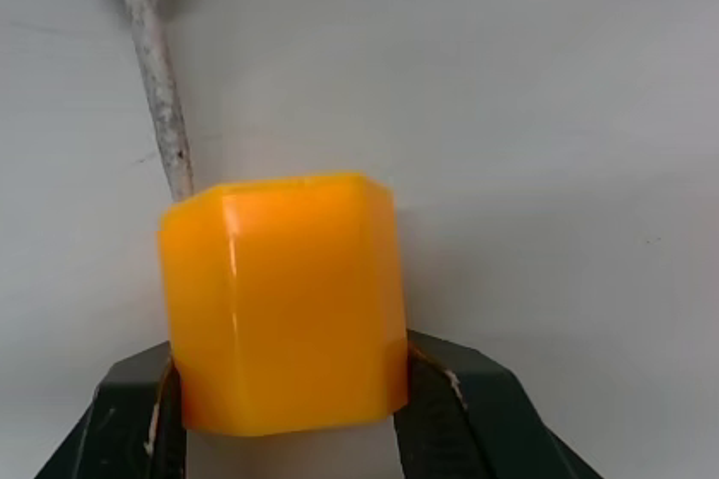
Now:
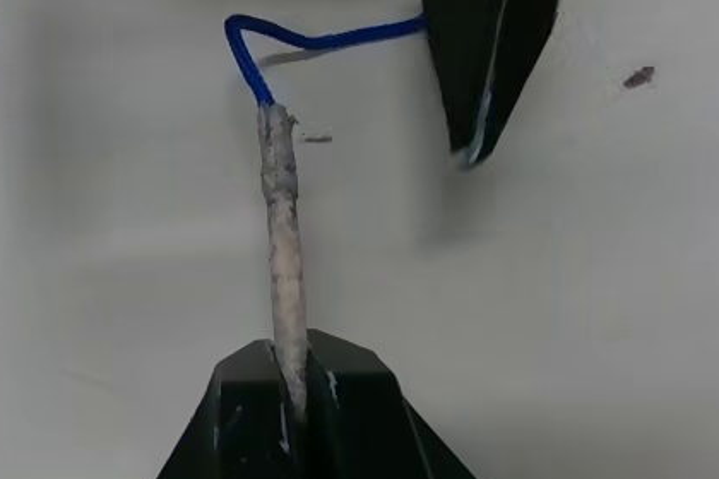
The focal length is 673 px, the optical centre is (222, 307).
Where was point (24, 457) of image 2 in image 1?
out of view
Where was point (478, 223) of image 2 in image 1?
out of view
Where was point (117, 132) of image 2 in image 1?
out of view
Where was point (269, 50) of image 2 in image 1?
out of view
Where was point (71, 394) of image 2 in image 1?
[4, 33]
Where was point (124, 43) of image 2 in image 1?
out of view
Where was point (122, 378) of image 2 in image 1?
[53, 12]
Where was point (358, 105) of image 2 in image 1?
out of view
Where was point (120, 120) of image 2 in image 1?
out of view
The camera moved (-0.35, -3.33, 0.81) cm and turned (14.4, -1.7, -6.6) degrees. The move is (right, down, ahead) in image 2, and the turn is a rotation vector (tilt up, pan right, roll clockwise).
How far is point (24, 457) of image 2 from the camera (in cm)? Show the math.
In image 1: out of view, so can't triangulate
Depth ≈ 10.4 cm
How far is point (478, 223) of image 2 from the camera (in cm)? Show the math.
In image 1: out of view, so can't triangulate
Depth ≈ 11.5 cm
